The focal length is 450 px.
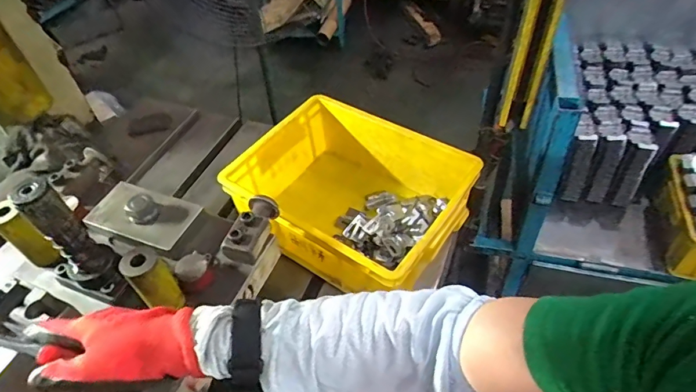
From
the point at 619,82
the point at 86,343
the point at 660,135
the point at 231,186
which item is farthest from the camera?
the point at 619,82

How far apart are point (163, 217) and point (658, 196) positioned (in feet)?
3.88

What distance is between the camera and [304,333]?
1.168 ft

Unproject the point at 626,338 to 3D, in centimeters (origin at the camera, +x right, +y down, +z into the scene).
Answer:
(15.8, 8.1, 25.4)

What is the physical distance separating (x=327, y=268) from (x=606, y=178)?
2.604 feet

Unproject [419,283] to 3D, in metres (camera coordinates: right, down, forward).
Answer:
(0.116, 0.142, 0.728)

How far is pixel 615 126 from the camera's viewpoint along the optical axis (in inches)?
42.89

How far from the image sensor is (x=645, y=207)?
1.17 metres

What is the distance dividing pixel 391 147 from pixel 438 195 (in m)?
0.12

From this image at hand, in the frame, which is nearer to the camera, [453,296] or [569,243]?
[453,296]

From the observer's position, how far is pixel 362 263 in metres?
0.59

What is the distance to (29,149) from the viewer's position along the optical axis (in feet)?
2.75

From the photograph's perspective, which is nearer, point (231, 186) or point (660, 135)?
point (231, 186)

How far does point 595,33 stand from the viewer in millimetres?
1359

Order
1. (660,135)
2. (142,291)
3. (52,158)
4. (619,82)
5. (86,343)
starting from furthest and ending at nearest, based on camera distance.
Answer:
(619,82)
(660,135)
(52,158)
(142,291)
(86,343)

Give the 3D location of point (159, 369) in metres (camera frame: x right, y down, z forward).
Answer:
(-0.146, 0.134, 0.347)

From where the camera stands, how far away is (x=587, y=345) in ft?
0.88

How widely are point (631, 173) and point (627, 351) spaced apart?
3.265ft

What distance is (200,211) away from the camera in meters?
0.63

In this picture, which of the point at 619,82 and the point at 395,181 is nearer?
the point at 395,181

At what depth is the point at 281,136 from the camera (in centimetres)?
80.0

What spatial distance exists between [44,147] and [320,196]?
51.5 cm

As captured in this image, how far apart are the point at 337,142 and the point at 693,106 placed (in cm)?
91.6
